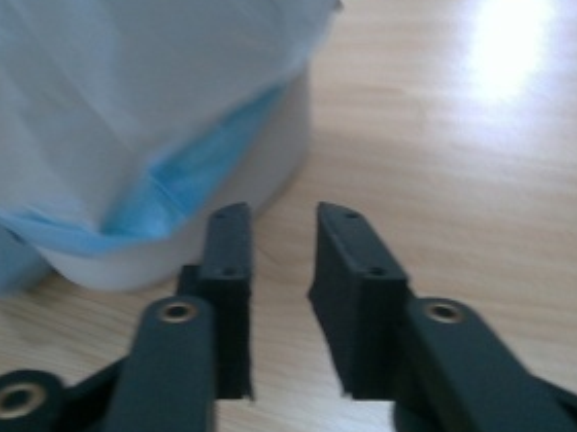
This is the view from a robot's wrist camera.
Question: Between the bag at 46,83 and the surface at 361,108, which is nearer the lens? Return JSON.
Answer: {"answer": "bag at 46,83"}

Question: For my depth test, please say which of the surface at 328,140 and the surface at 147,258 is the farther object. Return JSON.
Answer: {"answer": "surface at 328,140"}

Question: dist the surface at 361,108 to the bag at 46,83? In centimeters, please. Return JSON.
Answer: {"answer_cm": 22.6}

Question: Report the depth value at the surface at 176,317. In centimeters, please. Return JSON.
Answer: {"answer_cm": 7.2}

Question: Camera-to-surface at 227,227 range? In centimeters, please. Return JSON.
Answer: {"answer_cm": 9.9}

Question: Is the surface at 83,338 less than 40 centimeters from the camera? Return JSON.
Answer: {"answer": true}

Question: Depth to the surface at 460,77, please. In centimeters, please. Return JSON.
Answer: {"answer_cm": 31.5}

